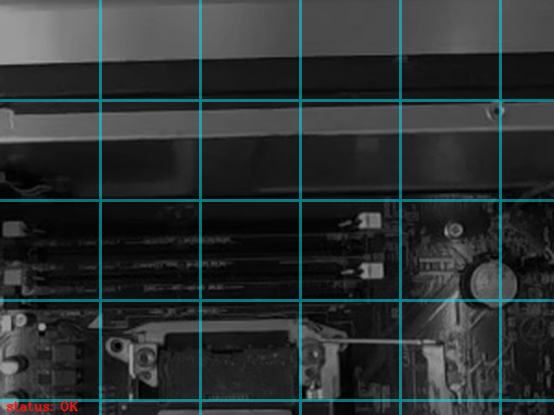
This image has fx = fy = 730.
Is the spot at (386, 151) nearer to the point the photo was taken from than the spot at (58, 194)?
yep
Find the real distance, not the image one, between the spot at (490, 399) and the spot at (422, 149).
approx. 149 millimeters
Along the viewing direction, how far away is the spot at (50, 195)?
approx. 305 millimeters
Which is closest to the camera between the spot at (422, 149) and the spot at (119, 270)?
the spot at (422, 149)
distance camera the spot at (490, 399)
approx. 320 millimeters
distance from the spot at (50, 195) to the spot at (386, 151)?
approx. 152 millimeters
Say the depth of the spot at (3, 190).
approx. 290 millimeters
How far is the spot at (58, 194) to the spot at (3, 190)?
approx. 24 millimeters
